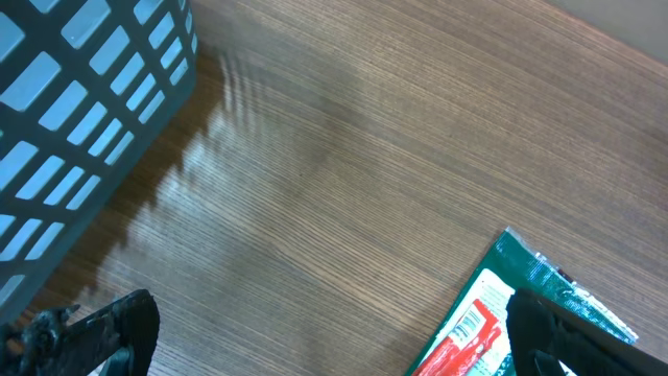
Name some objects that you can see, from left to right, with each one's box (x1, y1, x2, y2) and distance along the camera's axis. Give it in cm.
- gray plastic basket: [0, 0, 197, 323], 17.3 cm
- green plastic packet: [406, 228, 638, 376], 29.2 cm

